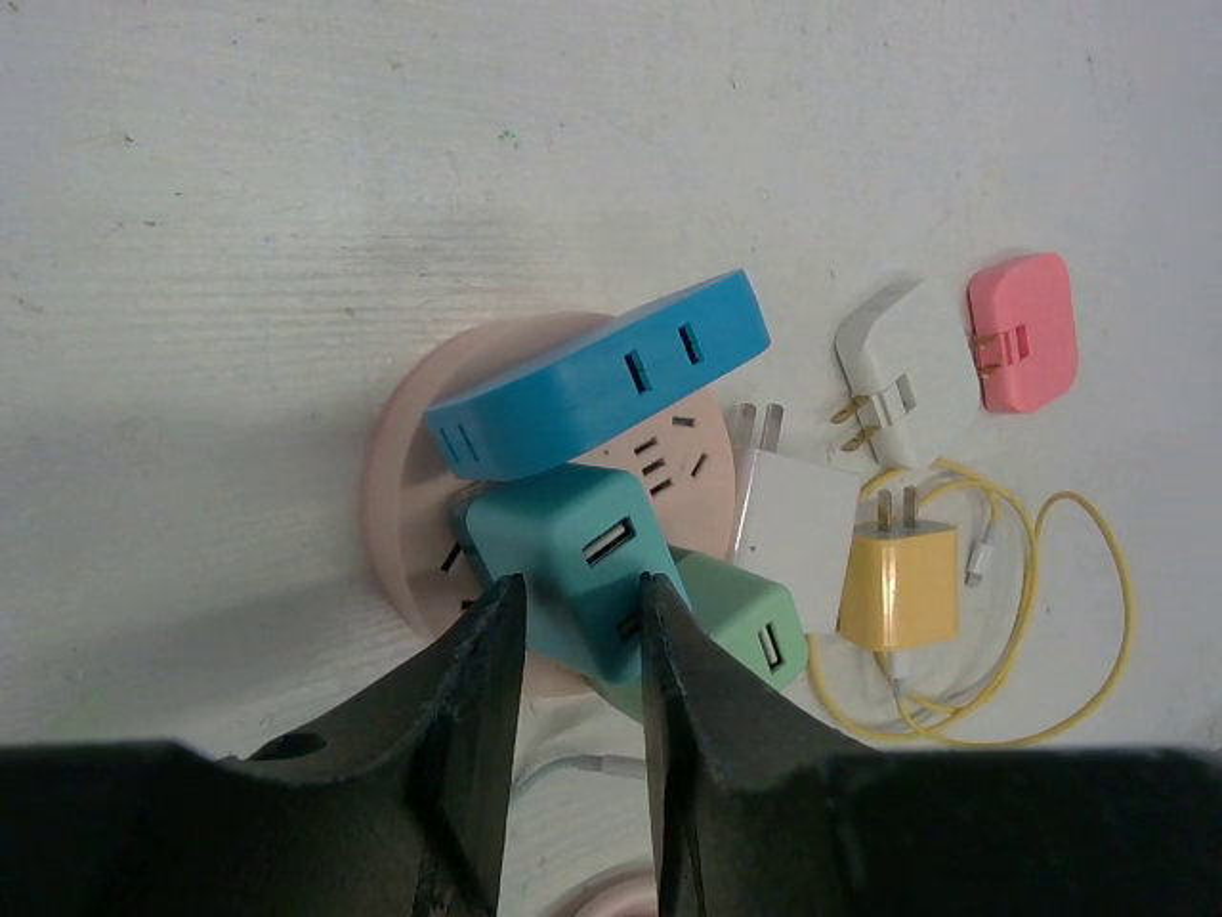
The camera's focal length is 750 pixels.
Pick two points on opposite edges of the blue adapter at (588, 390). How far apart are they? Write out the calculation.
Physical size ≈ 6.6 cm
Opposite edges: (446, 458), (758, 310)
Size in pixels = √((758 - 446)² + (458 - 310)²) = 345 px
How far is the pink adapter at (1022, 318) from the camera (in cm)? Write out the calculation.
Physical size ≈ 6.6 cm
Opposite edges: (1015, 258), (1033, 410)
Size in pixels = √((1033 - 1015)² + (410 - 258)²) = 153 px
Distance = focal length × physical size / size in pixels = 750 × 6.6 / 153 = 32.4 cm
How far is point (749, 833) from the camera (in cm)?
4.8
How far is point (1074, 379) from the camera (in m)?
0.338
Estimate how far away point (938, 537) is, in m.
0.270
